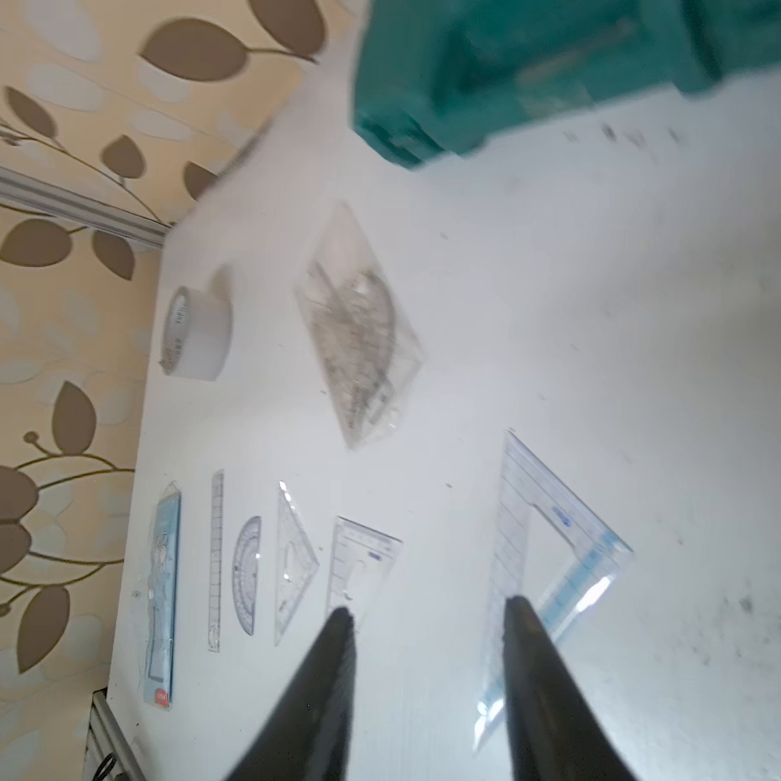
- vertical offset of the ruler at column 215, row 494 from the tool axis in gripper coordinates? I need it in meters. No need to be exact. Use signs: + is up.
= -0.22
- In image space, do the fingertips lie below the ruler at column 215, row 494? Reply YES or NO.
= YES
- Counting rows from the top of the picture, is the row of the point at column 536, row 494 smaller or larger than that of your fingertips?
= smaller
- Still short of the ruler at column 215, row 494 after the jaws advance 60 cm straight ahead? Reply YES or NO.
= NO
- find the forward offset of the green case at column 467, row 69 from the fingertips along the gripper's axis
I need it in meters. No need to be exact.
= 0.20
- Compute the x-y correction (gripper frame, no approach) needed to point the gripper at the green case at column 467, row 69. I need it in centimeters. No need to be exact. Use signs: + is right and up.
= 2, 12
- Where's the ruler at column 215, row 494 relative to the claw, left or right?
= left
